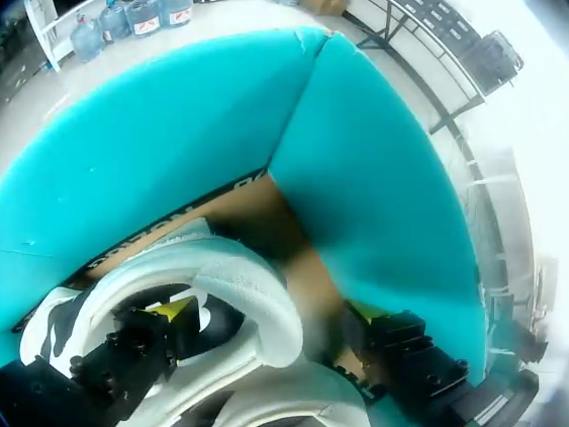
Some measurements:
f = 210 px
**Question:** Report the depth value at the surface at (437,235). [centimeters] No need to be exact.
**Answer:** 8 cm

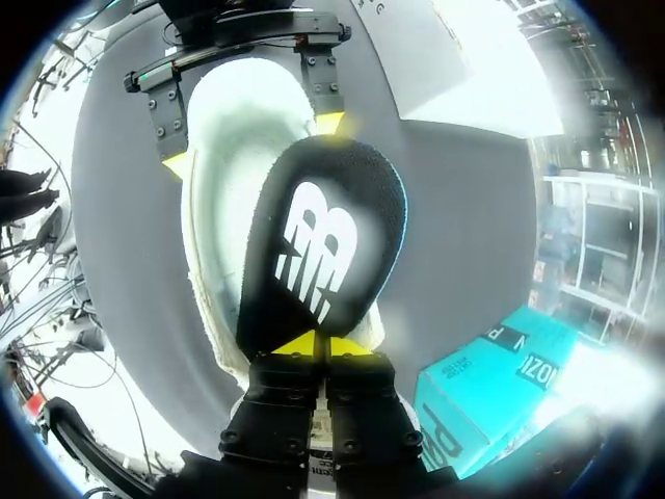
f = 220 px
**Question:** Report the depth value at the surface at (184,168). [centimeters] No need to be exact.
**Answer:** 11 cm

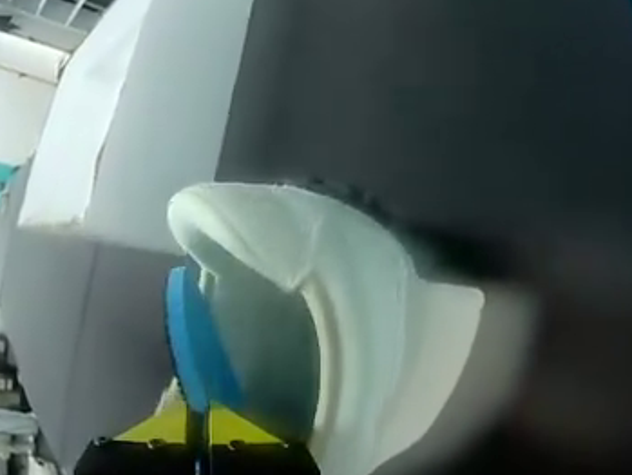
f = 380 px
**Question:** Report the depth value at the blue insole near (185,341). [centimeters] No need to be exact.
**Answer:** 11 cm

